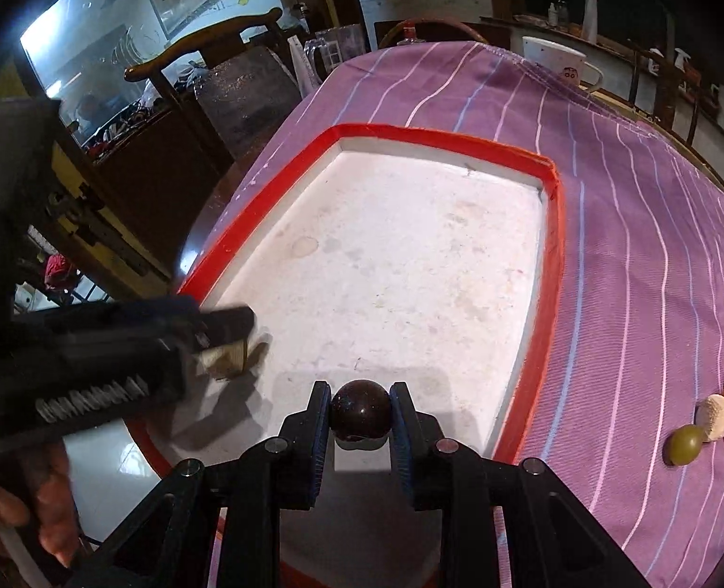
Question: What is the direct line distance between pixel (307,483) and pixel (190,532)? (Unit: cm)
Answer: About 3.4 centimeters, straight-line.

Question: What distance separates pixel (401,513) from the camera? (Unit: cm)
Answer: That's 10.3 centimeters.

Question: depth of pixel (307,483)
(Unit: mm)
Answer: Looks like 63 millimeters.

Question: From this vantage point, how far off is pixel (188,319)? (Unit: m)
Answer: Close to 0.102 meters.

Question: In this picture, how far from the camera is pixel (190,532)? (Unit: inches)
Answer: Around 1.5 inches.

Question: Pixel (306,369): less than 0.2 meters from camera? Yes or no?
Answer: yes

